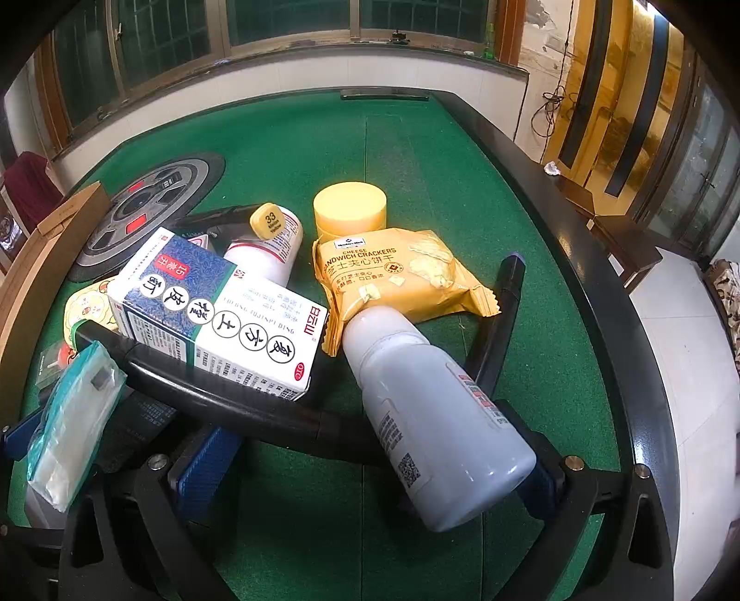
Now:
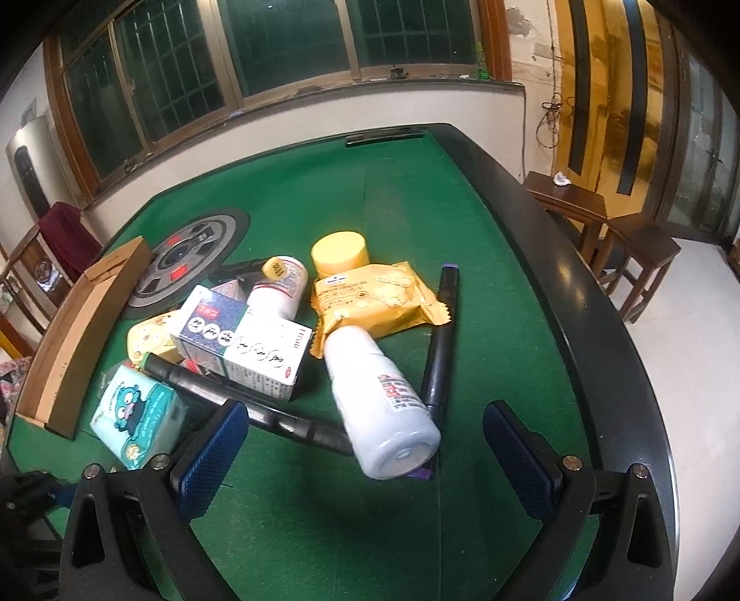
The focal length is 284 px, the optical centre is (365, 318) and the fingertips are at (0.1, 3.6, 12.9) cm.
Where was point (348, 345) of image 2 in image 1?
[391, 337]
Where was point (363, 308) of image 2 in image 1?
[399, 286]
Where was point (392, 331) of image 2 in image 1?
[423, 319]
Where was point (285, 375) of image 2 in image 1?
[294, 375]
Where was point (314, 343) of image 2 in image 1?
[327, 333]
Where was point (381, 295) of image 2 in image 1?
[421, 270]
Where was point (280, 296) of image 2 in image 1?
[269, 260]
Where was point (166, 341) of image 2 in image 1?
[109, 318]
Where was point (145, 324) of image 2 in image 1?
[87, 292]
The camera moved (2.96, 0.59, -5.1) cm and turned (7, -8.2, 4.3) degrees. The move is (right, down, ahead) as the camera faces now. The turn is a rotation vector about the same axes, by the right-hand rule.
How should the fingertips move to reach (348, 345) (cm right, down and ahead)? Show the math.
Match in image 1: (391, 337)
Lens distortion: small
Without the rotation = (391, 337) rotated by (-7, 8.2, -4.3) degrees = (436, 370)
Shift in x = 436 - 348 = 88 px
Pixels from centre = 436 - 365 = 71 px
Depth = (focal length × move right - pixels from centre × move ahead) / shift = (284 × 2.96 - 71 × (-5.1)) / 88 = (840.64 - (-362.1)) / 88 = 1202.74 / 88 = 13.7 cm
Right of the camera = (x - centre x) × depth / focal length = (348 - 365) × 13.7 / 284 = -0.8 cm
Down from the camera = (y - centre y) × depth / focal length = (345 - 318) × 13.7 / 284 = 1.3 cm
Offset = (right, down, depth) - fingertips = (-0.8, 1.3, 13.7) - (0.1, 3.6, 12.9) = (-0.9, -2.3, 0.8) cm
Between the fingers? no
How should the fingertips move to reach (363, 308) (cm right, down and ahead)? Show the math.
Match in image 1: (399, 286)
Lens distortion: small
Without the rotation = (399, 286) rotated by (-7, 8.2, -4.3) degrees = (440, 316)
Shift in x = 440 - 363 = 77 px
Pixels from centre = 440 - 365 = 75 px
Depth = (focal length × move right - pixels from centre × move ahead) / shift = (284 × 2.96 - 75 × (-5.1)) / 77 = (840.64 - (-382.5)) / 77 = 1223.14 / 77 = 15.9 cm
Right of the camera = (x - centre x) × depth / focal length = (363 - 365) × 15.9 / 284 = -0.1 cm
Down from the camera = (y - centre y) × depth / focal length = (308 - 318) × 15.9 / 284 = -0.6 cm
Offset = (right, down, depth) - fingertips = (-0.1, -0.6, 15.9) - (0.1, 3.6, 12.9) = (-0.2, -4.2, 3.0) cm
Between the fingers? no
